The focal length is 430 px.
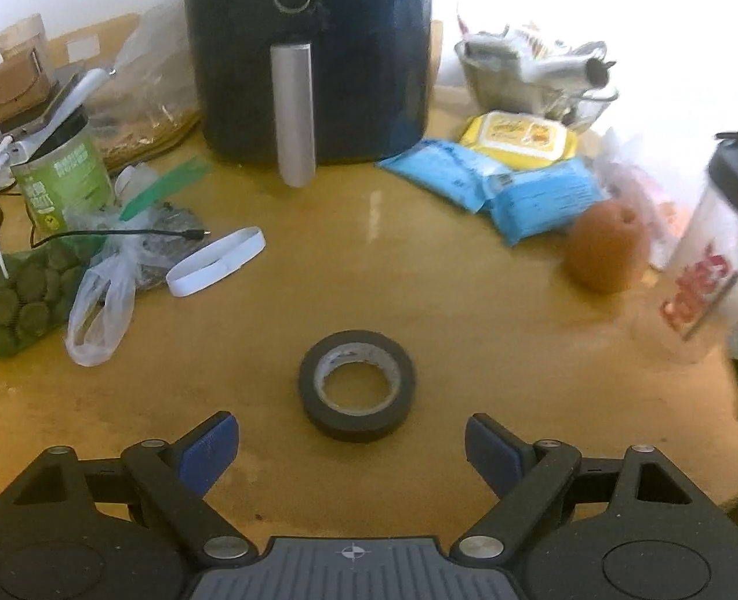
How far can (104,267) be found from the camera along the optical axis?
30.2 centimetres

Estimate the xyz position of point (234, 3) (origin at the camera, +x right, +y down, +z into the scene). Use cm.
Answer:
(-11.3, -26.1, 29.8)

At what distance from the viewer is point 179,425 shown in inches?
9.91

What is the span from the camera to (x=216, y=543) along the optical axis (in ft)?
0.188

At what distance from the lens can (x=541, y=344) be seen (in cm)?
30.3

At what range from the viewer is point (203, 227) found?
370 millimetres

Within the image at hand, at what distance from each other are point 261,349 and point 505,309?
186mm

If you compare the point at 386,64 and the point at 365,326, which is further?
the point at 386,64

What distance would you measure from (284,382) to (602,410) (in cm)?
22.3

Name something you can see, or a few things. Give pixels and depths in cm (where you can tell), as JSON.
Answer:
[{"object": "cluttered wooden table", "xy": [414, 282], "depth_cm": 33.9}, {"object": "black tape roll", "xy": [357, 385], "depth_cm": 27.7}, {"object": "air fryer", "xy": [310, 44]}]

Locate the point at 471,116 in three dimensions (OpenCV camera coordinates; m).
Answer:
(0.141, -0.252, 0.546)

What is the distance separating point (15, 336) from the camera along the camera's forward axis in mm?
270

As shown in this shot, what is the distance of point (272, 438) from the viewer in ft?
0.822

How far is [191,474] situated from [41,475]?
0.042 m

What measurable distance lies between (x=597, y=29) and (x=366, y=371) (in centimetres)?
62.4

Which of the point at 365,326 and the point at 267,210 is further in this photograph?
the point at 267,210

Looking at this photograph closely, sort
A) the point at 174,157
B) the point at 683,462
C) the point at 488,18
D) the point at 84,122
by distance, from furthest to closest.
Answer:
the point at 488,18
the point at 174,157
the point at 84,122
the point at 683,462

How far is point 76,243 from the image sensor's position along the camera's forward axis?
1.017 feet
